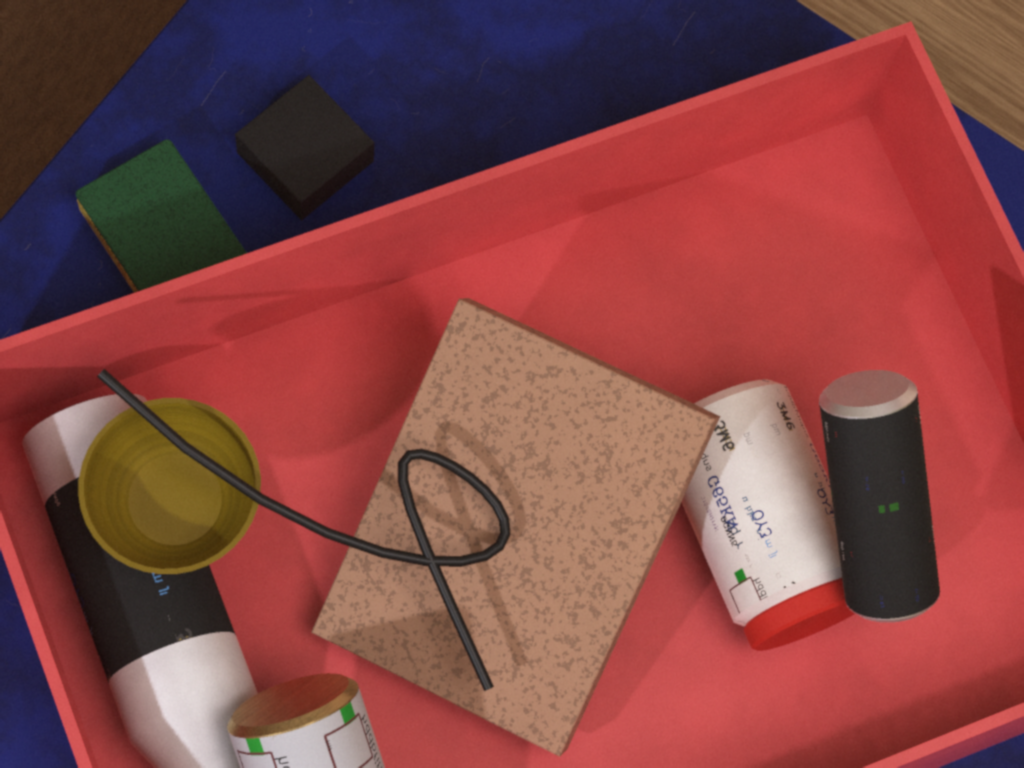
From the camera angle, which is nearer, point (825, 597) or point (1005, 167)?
point (825, 597)

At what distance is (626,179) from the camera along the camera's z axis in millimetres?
1573

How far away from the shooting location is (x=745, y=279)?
159.8cm

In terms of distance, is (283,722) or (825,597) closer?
(283,722)

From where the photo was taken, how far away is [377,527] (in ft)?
4.848

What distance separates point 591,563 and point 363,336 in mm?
222

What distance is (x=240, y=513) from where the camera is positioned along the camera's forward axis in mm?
1435

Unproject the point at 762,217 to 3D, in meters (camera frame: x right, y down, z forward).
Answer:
(0.156, -0.104, 1.612)

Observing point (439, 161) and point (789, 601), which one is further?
point (439, 161)

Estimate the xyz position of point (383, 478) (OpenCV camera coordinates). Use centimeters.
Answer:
(-7.3, 5.4, 147.5)

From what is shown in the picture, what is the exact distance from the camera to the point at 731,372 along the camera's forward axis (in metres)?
1.579

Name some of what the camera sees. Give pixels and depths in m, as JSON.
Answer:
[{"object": "can", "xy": [880, 495], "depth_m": 1.393}, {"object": "box", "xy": [305, 147], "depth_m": 1.576}]

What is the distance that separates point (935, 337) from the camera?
159.4cm

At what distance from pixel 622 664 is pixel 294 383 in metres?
0.260

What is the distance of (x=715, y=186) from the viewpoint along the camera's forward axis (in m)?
1.616

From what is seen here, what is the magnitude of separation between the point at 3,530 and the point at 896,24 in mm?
1207

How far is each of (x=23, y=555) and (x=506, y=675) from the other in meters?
0.295

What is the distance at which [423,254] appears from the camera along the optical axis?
5.102 feet
